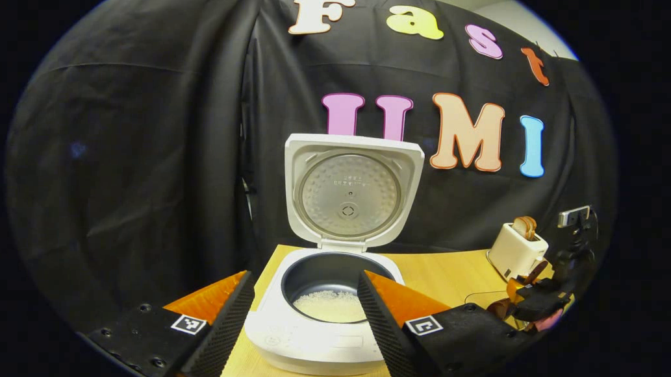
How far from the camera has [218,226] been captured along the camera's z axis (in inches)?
22.96

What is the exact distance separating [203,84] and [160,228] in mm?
466

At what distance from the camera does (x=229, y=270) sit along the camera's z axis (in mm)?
632

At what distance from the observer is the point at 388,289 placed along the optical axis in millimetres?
113

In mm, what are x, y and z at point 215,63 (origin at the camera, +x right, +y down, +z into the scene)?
(-351, -438, 445)

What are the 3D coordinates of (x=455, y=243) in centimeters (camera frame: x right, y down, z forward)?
(50.7, 25.3, 73.5)

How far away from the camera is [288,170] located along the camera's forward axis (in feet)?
1.063

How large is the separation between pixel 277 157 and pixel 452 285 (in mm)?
715

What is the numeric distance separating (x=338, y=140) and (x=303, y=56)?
57.9cm

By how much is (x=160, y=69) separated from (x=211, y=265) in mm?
697

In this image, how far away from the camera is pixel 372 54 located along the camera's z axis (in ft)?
1.902

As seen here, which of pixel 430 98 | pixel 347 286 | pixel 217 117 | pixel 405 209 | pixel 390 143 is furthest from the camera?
pixel 430 98

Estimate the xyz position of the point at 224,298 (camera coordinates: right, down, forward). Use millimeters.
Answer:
(-60, 72, 89)

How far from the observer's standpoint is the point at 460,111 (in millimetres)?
580

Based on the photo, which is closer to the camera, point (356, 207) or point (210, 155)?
point (356, 207)

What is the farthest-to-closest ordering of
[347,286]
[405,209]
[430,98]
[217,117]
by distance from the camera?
[430,98] > [217,117] > [347,286] > [405,209]

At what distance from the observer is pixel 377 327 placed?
8.7 centimetres

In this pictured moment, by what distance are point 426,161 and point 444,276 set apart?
1.389ft

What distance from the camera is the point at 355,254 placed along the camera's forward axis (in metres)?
0.382

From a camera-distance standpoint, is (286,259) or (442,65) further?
(442,65)

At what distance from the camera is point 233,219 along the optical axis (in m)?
0.628

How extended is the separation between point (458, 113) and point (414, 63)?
0.247 metres
